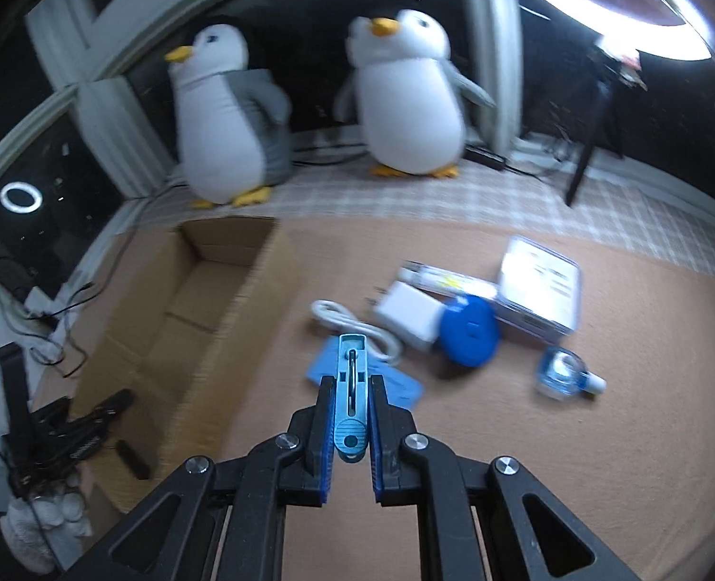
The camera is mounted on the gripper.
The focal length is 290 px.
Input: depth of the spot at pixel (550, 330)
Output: In camera coordinates, the spot at pixel (550, 330) has a depth of 179 millimeters.
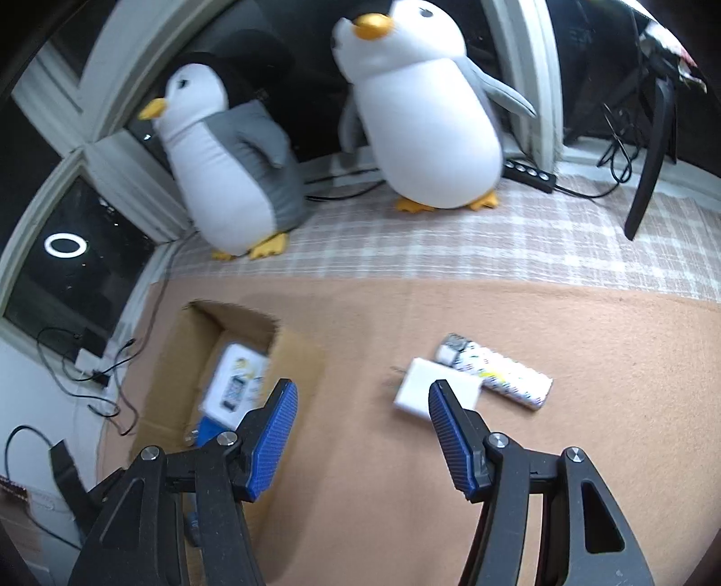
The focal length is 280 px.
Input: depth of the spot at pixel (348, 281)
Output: In camera coordinates, the spot at pixel (348, 281) has a depth of 264 millimeters.
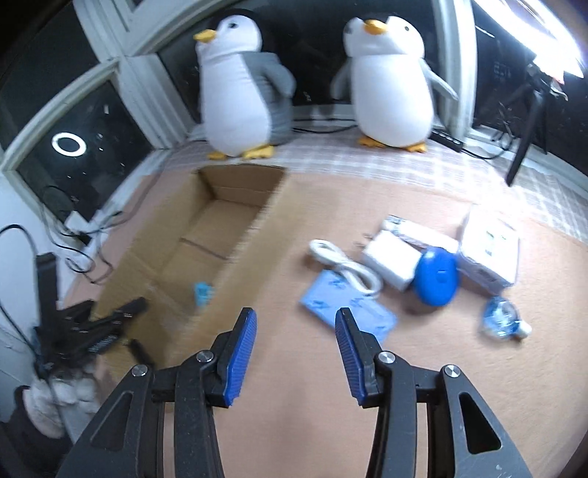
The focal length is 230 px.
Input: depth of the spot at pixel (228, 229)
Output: In camera coordinates, the spot at pixel (228, 229) has a depth of 276 millimeters.
